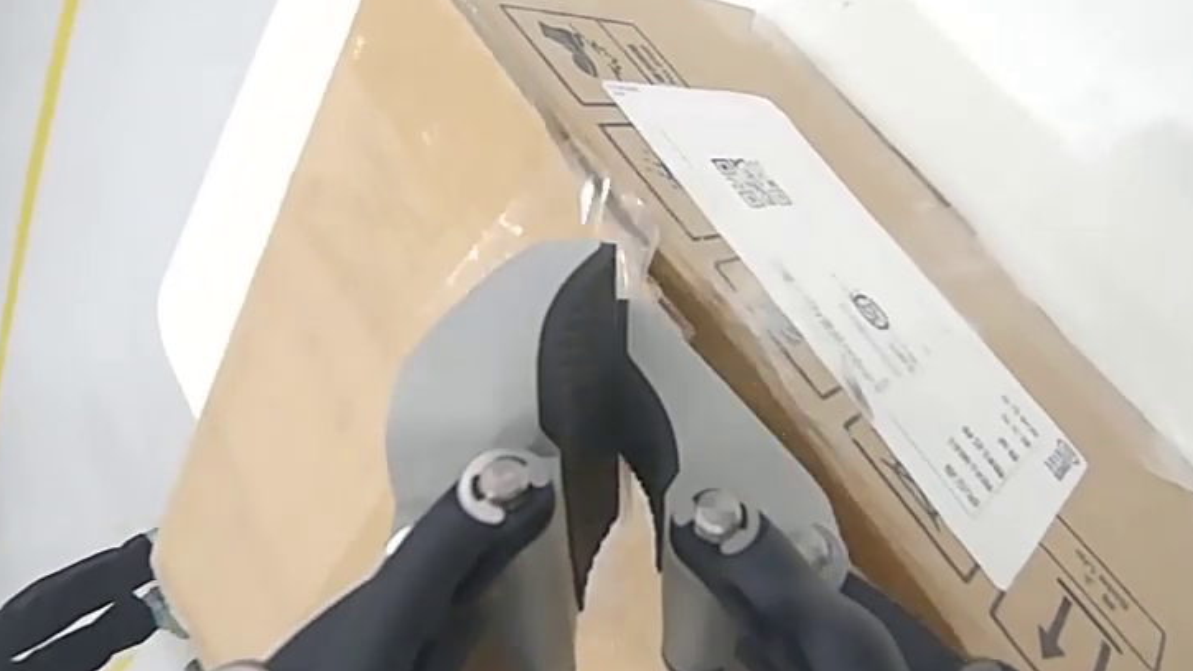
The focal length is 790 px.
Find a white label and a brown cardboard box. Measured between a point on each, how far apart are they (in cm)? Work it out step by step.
White label: pixel (984, 450), depth ≈ 16.6 cm
Brown cardboard box: pixel (463, 131), depth ≈ 16.6 cm
Difference in the image plane ≈ 12.9 cm
Depth difference = 16.6 − 16.6 = 0.0 cm
Straight-line distance = √(difference in the image plane² + depth difference²) = √(12.9² + 0.0²) = 12.9 cm
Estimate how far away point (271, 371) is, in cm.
22.1
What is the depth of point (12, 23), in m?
2.548
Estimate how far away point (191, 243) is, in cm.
63.0
